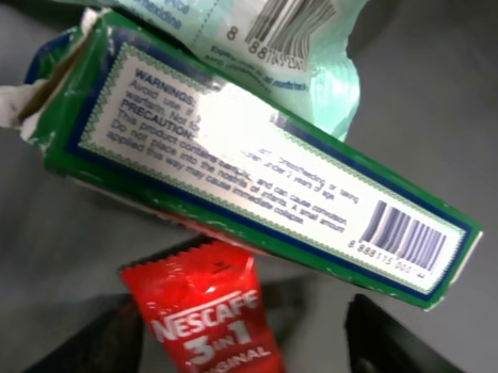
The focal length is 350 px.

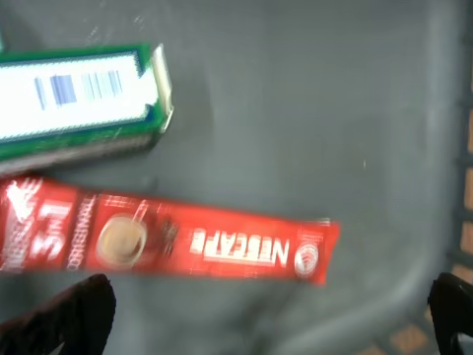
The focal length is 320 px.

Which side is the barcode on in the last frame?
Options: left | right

left

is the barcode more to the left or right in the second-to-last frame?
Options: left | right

right

